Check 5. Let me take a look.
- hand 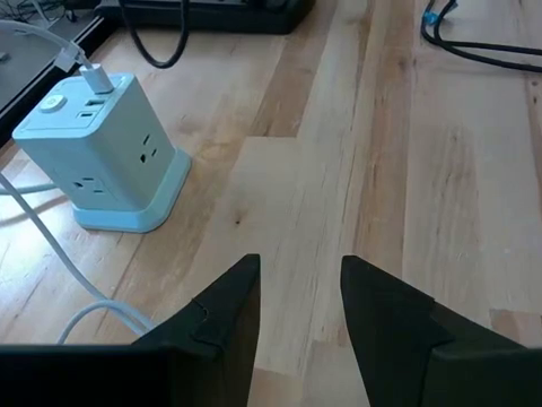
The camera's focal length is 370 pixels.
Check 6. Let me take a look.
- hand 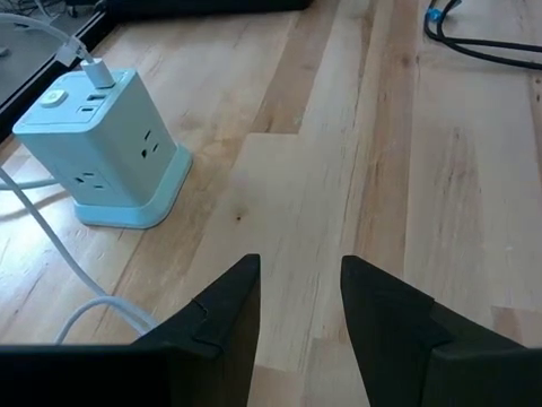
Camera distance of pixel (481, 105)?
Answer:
284 mm
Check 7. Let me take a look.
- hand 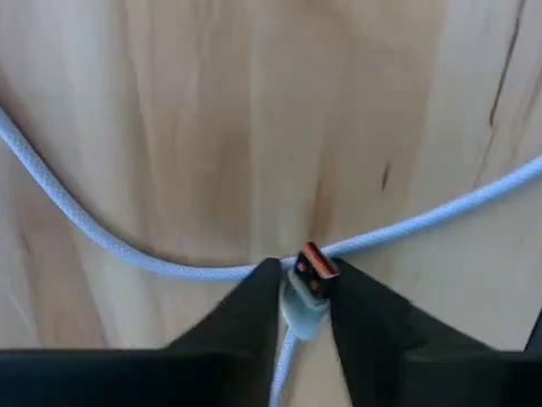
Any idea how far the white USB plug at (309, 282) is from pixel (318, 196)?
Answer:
24 mm
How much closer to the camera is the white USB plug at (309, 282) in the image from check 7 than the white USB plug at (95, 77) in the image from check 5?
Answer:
127 mm
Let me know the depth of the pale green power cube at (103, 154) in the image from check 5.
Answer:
223 mm
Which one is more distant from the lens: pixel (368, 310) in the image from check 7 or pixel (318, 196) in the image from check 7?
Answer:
pixel (318, 196) in the image from check 7
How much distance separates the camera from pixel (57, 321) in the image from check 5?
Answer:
236 mm
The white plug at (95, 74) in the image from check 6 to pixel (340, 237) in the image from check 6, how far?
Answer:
185 mm
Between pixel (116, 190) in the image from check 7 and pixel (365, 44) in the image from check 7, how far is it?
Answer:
70 mm
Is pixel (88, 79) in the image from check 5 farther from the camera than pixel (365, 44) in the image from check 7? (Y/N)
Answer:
Y
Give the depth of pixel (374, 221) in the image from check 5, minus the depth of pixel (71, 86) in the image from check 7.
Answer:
156 mm
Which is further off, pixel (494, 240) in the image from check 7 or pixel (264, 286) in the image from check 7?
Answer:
pixel (494, 240) in the image from check 7
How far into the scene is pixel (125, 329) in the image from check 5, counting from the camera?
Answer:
224 mm
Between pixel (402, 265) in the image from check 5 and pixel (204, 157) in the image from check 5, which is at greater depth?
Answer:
pixel (204, 157) in the image from check 5
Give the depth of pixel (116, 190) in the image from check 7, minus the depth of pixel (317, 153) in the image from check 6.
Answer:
-190 mm
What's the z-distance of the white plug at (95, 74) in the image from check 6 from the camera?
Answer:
228 mm
